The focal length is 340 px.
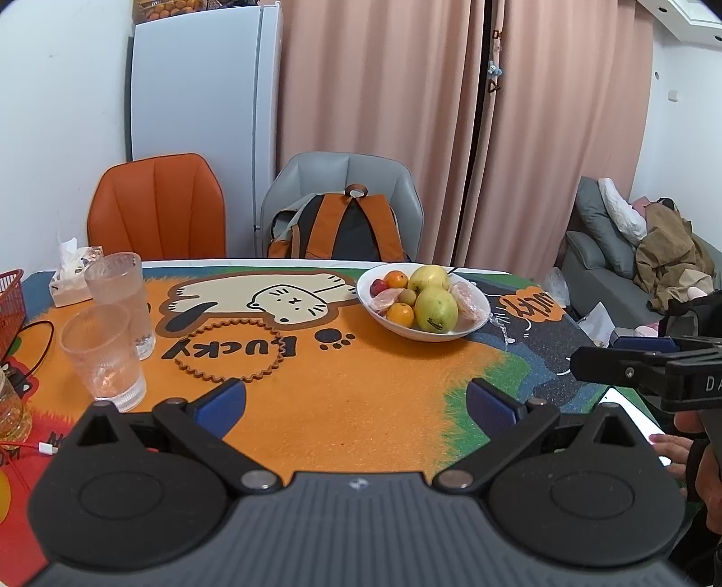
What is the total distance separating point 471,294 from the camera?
51.2 cm

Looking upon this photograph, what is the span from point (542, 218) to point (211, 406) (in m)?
2.151

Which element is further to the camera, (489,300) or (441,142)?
(441,142)

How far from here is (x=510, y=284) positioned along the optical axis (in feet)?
2.127

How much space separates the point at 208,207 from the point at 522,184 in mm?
1610

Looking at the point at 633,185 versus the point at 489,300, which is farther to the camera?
the point at 633,185

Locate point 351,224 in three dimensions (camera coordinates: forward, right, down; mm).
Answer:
(879, -17, -203)

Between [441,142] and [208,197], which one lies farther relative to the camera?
[441,142]

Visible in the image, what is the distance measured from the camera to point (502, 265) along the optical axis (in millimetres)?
1938

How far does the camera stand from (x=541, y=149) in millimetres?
1566

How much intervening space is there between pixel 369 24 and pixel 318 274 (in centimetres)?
137.0

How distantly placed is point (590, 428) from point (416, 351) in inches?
14.67

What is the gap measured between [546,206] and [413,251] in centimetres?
137.3

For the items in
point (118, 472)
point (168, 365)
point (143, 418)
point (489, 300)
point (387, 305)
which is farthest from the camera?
point (489, 300)

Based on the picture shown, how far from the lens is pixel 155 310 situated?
1.504 ft

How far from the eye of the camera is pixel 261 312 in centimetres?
48.4

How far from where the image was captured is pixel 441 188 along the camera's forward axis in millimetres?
1627

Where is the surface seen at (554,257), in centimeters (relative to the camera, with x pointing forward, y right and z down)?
(200.2, 134.7, -29.5)

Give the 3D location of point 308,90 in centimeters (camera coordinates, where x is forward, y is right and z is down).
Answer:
(132.8, -22.8, -97.3)

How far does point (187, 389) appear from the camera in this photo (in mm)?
338

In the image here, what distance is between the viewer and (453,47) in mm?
1250

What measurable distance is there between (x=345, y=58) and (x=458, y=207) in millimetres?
961

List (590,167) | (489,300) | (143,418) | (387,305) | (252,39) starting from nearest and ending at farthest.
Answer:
1. (143,418)
2. (387,305)
3. (489,300)
4. (252,39)
5. (590,167)
